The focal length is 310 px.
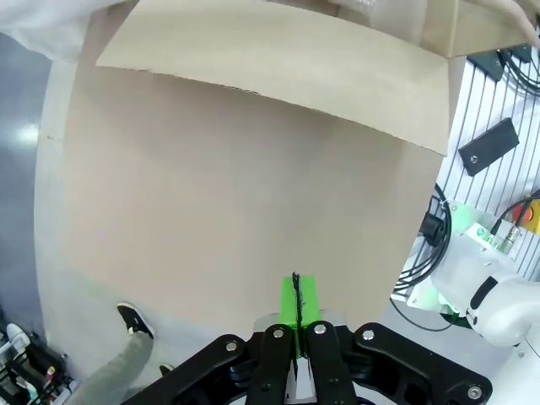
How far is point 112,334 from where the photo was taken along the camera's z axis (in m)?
1.620

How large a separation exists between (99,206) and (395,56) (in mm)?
480

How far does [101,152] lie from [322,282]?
40.5 centimetres

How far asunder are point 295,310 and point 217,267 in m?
0.350

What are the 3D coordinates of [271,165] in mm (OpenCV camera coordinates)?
(3, -54, 413)

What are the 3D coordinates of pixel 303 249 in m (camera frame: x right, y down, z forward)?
(0.049, 0.063, 0.435)

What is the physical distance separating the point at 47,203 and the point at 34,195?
13.9 centimetres

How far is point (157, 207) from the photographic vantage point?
44.8 cm

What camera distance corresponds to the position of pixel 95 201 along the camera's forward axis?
18.18 inches

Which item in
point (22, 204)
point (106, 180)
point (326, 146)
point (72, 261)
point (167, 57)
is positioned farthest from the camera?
point (22, 204)

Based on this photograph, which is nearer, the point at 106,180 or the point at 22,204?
the point at 106,180

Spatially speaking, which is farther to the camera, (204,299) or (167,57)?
(204,299)

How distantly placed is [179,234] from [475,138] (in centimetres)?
56.7

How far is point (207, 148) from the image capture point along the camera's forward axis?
0.418 m

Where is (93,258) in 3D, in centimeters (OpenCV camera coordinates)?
(-32.1, 9.7, 49.0)

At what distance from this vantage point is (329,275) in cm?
43.9

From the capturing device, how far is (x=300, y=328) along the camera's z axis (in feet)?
0.376

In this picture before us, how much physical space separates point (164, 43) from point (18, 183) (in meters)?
1.967

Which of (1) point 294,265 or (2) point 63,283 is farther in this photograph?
(2) point 63,283

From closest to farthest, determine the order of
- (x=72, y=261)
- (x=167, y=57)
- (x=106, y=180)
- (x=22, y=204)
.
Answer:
(x=167, y=57) < (x=106, y=180) < (x=72, y=261) < (x=22, y=204)

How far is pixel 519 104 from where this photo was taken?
46.1 centimetres

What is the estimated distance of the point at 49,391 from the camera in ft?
5.173

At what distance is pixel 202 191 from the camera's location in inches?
17.05
